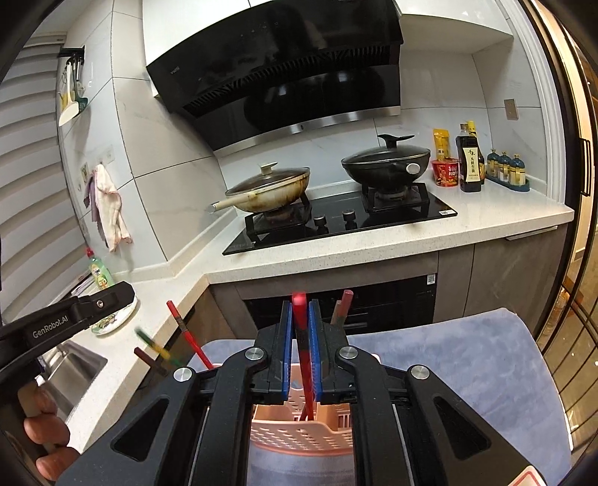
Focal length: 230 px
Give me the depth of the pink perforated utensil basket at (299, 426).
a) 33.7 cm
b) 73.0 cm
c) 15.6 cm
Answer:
c
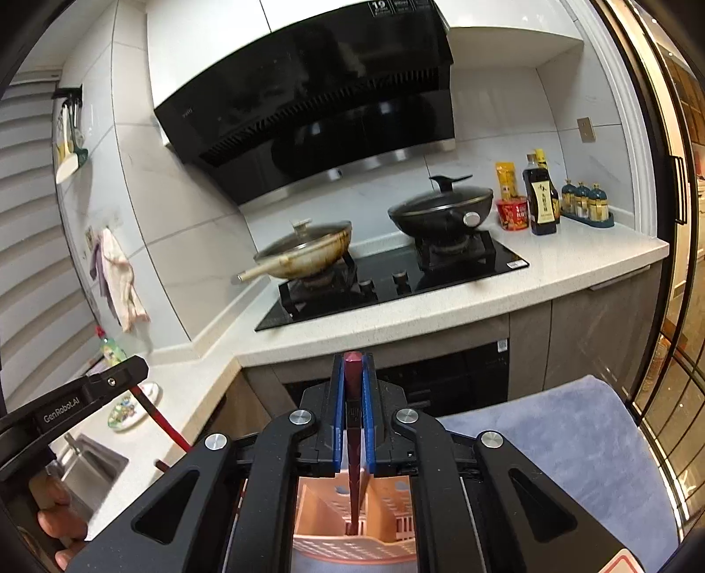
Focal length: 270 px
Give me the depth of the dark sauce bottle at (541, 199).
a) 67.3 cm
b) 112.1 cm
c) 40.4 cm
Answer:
a
